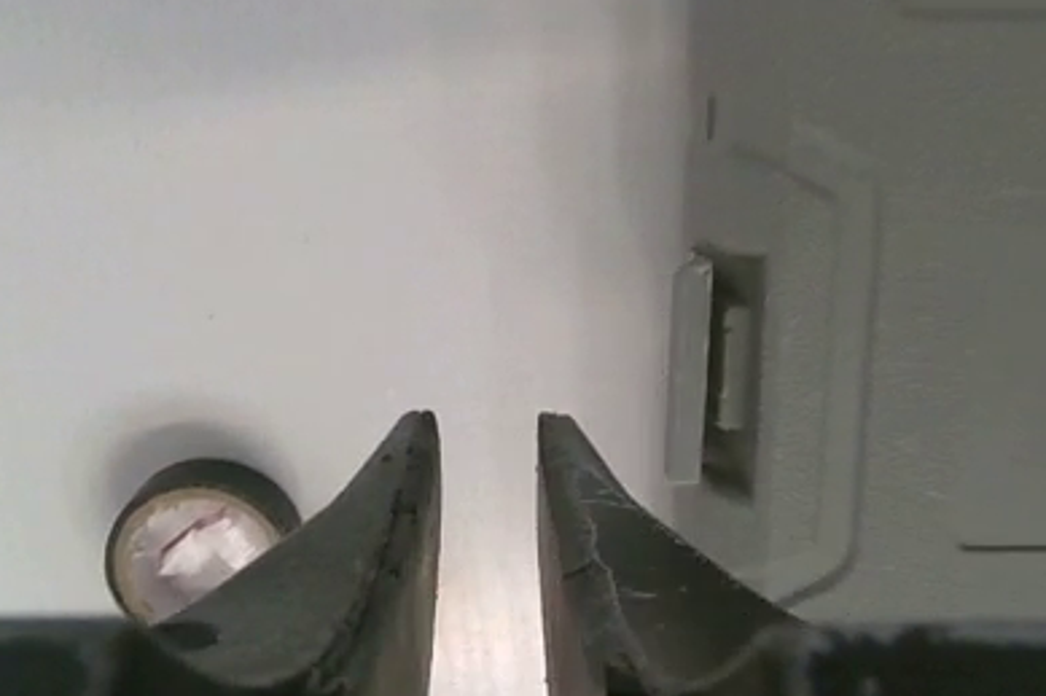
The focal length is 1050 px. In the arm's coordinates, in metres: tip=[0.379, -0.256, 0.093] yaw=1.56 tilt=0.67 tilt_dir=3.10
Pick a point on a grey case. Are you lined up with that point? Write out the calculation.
Grey case: at (1020, 41)
Where the gripper would land if lowered vertically: (479, 324)
Offset right in the image ~ 0.095 m
Offset up in the image ~ 0.057 m
Image right, in the arm's axes = (cos(yaw), sin(yaw)) = (cos(1.56), sin(1.56)) = (0.011, 1.000)
Image up, in the arm's axes = (-sin(yaw), cos(yaw)) = (-1.000, 0.011)
Move = offset right * image right + offset up * image up = 0.095 * (0.011, 1.000) + 0.057 * (-1.000, 0.011) = (-0.056, 0.096) m
Goal = tip + move = (0.379, -0.256) + (-0.056, 0.096) = (0.323, -0.160) m
Distance to move = sqrt((-0.056)**2 + 0.096**2) = 0.111 m
Lined up (within 0.02 m)? 0.111 >= 0.02, so no
